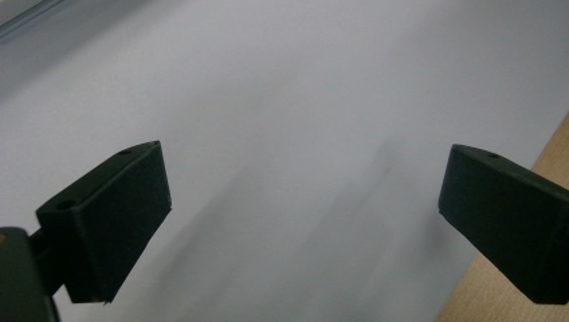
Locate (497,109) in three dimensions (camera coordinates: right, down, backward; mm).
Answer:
(100, -24, -135)

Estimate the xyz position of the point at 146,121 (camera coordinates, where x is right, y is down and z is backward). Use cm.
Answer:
(-6.5, -1.9, -13.7)

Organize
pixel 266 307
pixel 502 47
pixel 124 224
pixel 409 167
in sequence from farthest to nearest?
pixel 502 47 → pixel 409 167 → pixel 266 307 → pixel 124 224

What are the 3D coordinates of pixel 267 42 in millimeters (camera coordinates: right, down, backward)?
(-8, -63, -155)

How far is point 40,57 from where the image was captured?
0.155 meters

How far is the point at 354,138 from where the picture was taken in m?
0.131

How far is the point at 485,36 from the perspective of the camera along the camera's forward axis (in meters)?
0.152

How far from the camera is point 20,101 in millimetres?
144

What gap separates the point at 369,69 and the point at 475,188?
8.6cm

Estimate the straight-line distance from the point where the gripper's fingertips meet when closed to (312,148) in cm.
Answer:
2.1

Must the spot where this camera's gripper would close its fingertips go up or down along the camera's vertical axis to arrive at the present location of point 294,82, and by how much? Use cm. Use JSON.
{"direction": "up", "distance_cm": 4.5}

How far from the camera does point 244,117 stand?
0.448 ft

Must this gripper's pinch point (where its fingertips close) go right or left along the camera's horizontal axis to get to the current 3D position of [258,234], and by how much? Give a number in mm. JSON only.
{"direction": "left", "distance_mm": 20}

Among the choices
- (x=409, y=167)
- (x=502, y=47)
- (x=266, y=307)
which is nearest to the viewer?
(x=266, y=307)

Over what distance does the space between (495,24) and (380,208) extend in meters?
0.125

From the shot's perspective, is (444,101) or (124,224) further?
(444,101)

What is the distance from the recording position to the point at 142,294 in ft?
0.348

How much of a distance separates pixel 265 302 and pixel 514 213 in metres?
0.081

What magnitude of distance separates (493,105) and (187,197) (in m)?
0.146

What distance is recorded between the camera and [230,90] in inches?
5.64

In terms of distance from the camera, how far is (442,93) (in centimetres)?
13.9

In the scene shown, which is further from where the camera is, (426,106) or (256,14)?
(256,14)

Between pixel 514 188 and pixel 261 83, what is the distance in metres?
0.110

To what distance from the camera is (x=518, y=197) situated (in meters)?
0.067

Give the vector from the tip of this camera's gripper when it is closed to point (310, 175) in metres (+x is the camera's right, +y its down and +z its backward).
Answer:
(0.001, 0.000, -0.012)

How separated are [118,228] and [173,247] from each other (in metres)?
0.049
